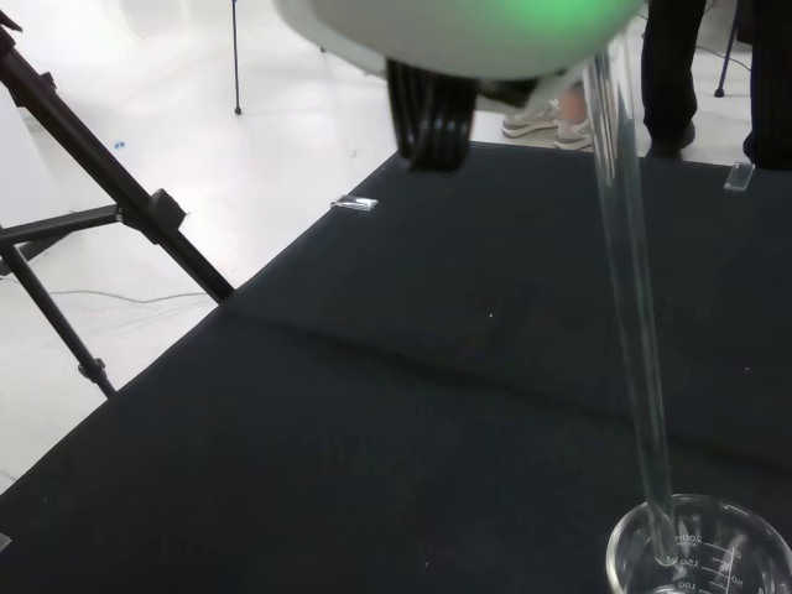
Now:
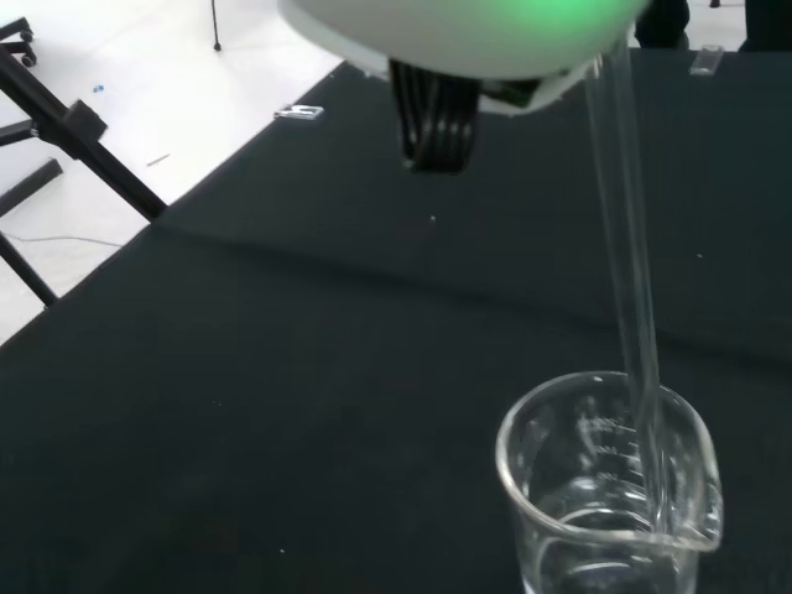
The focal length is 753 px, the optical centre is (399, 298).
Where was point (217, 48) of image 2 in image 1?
[237, 112]
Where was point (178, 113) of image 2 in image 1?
[199, 173]
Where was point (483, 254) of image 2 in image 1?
[541, 354]
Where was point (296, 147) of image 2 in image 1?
[355, 238]
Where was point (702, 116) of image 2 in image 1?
[740, 231]
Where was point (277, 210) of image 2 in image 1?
[341, 299]
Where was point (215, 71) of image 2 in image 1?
[236, 134]
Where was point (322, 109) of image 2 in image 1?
[376, 201]
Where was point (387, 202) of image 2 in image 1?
[446, 297]
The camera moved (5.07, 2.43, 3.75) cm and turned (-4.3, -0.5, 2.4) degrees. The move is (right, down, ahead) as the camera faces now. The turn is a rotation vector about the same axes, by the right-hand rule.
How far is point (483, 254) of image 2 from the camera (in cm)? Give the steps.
Same point in image 1: (541, 354)
Lens distortion: small
Without the rotation = (541, 354) rotated by (4.3, 0.5, -2.4) degrees = (548, 291)
Disparity in x = 548 - 483 = 65 px
Pixels from centre = 548 - 399 = 149 px
Depth = (focal length * move right - pixels from centre * move ahead) / disparity = (753 * 5.07 - 149 * 3.75) / 65 = (3817.71 - 558.75) / 65 = 3258.96 / 65 = 50.1 cm
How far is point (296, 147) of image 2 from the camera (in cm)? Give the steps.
Same point in image 1: (355, 238)
Lens distortion: small
Without the rotation = (355, 238) rotated by (4.3, 0.5, -2.4) degrees = (358, 183)
Disparity in x = 358 - 296 = 62 px
Pixels from centre = 358 - 399 = -41 px
Depth = (focal length * move right - pixels from centre * move ahead) / disparity = (753 * 5.07 - (-41) * 3.75) / 62 = (3817.71 - (-153.75)) / 62 = 3971.46 / 62 = 64.1 cm
